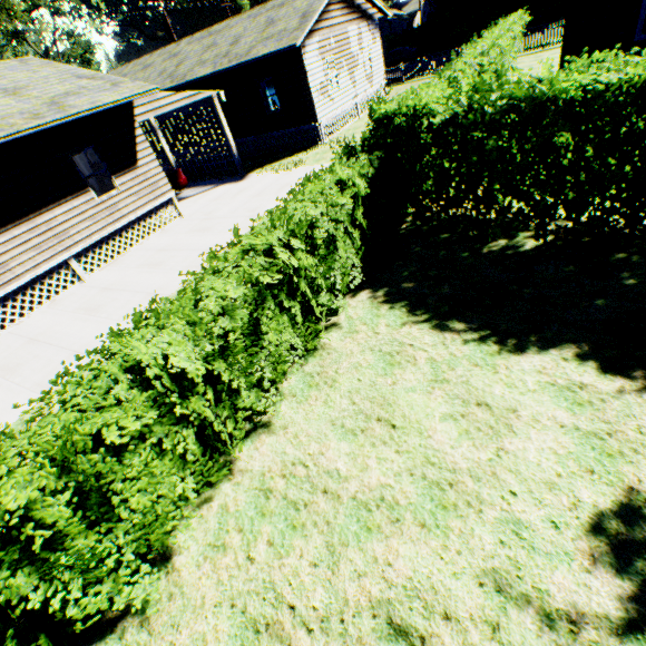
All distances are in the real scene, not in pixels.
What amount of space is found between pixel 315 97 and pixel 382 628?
21405mm

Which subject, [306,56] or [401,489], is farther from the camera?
[306,56]

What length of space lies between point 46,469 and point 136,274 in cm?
1035

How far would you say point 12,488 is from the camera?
9.69 feet

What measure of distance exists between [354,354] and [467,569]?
3.51 meters

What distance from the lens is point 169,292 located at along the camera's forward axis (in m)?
10.3

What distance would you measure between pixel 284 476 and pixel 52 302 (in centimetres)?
1152

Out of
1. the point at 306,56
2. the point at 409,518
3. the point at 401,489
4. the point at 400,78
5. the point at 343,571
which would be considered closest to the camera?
the point at 343,571

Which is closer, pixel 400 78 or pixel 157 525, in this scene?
pixel 157 525

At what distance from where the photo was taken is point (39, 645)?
3673 millimetres

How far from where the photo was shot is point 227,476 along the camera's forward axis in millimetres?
4993

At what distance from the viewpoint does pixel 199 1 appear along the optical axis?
240 ft

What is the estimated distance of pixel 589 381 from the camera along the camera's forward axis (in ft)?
15.3

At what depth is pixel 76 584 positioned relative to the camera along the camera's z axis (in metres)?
3.26

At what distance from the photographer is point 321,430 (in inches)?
204

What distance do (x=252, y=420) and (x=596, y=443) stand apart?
4.46 m

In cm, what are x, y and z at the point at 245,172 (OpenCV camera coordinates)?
(-421, -819, 1984)

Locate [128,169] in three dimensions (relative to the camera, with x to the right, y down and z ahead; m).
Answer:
(-7.30, -5.72, 13.74)

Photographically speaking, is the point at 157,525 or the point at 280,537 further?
the point at 280,537

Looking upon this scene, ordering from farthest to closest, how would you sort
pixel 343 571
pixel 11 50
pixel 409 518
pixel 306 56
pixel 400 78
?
pixel 11 50
pixel 400 78
pixel 306 56
pixel 409 518
pixel 343 571

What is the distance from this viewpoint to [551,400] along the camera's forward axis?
15.0 feet

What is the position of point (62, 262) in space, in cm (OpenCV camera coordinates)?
(-874, -201, 1222)

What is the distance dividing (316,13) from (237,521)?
2138cm
